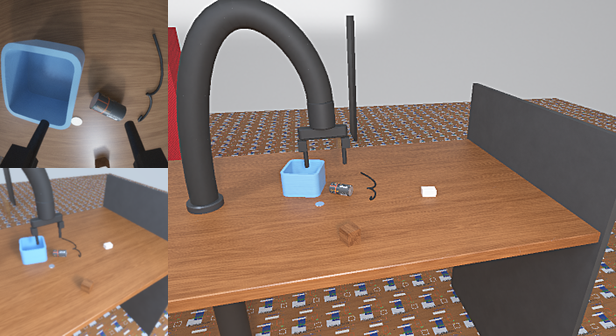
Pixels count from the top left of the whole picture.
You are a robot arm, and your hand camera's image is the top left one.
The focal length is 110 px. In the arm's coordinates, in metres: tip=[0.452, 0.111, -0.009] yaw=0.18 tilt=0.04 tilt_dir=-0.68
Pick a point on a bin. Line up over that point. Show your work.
Bin: pixel (41, 80)
Spot straight below the gripper: (87, 92)
Gap right in the picture ≈ -0.085 m
Gap up in the picture ≈ 0.025 m
Picture right, in the arm's axes = (cos(yaw), sin(yaw)) = (cos(0.18), sin(0.18)) = (0.984, 0.179)
Picture up, in the arm's axes = (-sin(yaw), cos(yaw)) = (-0.179, 0.984)
Move = gap right · picture right + gap up · picture up = -0.085 · (0.984, 0.179) + 0.025 · (-0.179, 0.984) = (-0.088, 0.009) m
New position = tip + move = (0.452, 0.111) + (-0.088, 0.009) = (0.364, 0.120) m
Length of the move = √((-0.088)² + 0.009²) = 0.088 m
Lined up before the move (within 0.02 m)? 0.088 ≥ 0.02, so no
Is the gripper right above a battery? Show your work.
Battery: pixel (107, 106)
Spot straight below the gripper: (87, 92)
Gap right in the picture ≈ 0.035 m
Gap up in the picture ≈ -0.011 m
Picture right, in the arm's axes = (cos(yaw), sin(yaw)) = (cos(0.18), sin(0.18)) = (0.984, 0.179)
Picture up, in the arm's axes = (-sin(yaw), cos(yaw)) = (-0.179, 0.984)
Move = gap right · picture right + gap up · picture up = 0.035 · (0.984, 0.179) + (-0.011) · (-0.179, 0.984) = (0.036, -0.005) m
New position = tip + move = (0.452, 0.111) + (0.036, -0.005) = (0.488, 0.106) m
Length of the move = √(0.036² + (-0.005)²) = 0.036 m
Lined up (within 0.02 m)? 0.036 ≥ 0.02, so no
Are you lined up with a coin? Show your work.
Coin: pixel (76, 121)
Spot straight below the gripper: (87, 92)
Gap right in the picture ≈ -0.026 m
Gap up in the picture ≈ -0.069 m
Picture right, in the arm's axes = (cos(yaw), sin(yaw)) = (cos(0.18), sin(0.18)) = (0.984, 0.179)
Picture up, in the arm's axes = (-sin(yaw), cos(yaw)) = (-0.179, 0.984)
Move = gap right · picture right + gap up · picture up = -0.026 · (0.984, 0.179) + (-0.069) · (-0.179, 0.984) = (-0.013, -0.073) m
New position = tip + move = (0.452, 0.111) + (-0.013, -0.073) = (0.439, 0.038) m
Length of the move = √((-0.013)² + (-0.073)²) = 0.074 m
Lined up (within 0.02 m)? 0.074 ≥ 0.02, so no
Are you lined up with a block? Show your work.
Block: pixel (102, 163)
Spot straight below the gripper: (87, 92)
Gap right in the picture ≈ 0.035 m
Gap up in the picture ≈ -0.236 m
Picture right, in the arm's axes = (cos(yaw), sin(yaw)) = (cos(0.18), sin(0.18)) = (0.984, 0.179)
Picture up, in the arm's axes = (-sin(yaw), cos(yaw)) = (-0.179, 0.984)
Move = gap right · picture right + gap up · picture up = 0.035 · (0.984, 0.179) + (-0.236) · (-0.179, 0.984) = (0.077, -0.226) m
New position = tip + move = (0.452, 0.111) + (0.077, -0.226) = (0.529, -0.115) m
Length of the move = √(0.077² + (-0.226)²) = 0.239 m
Lined up (within 0.02 m)? 0.239 ≥ 0.02, so no
